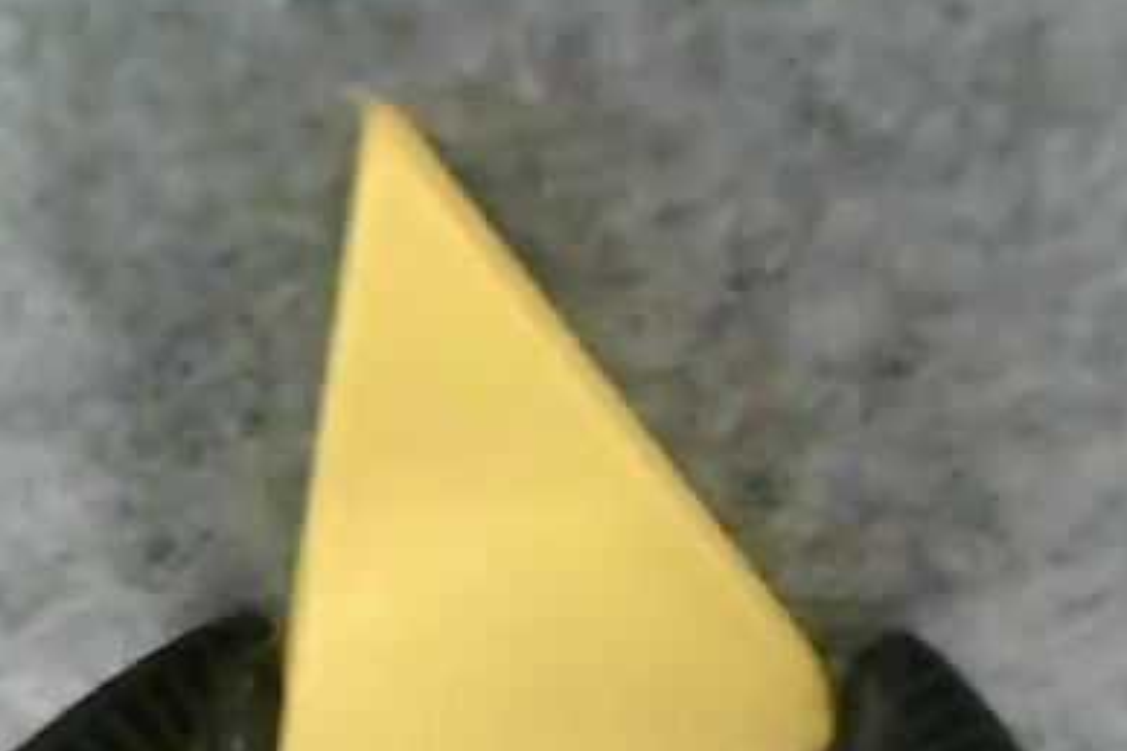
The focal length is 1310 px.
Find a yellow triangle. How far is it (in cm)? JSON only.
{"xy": [546, 665], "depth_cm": 11.2}
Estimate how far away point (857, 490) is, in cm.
11.0
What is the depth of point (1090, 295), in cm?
10.0
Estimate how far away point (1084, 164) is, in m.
0.094
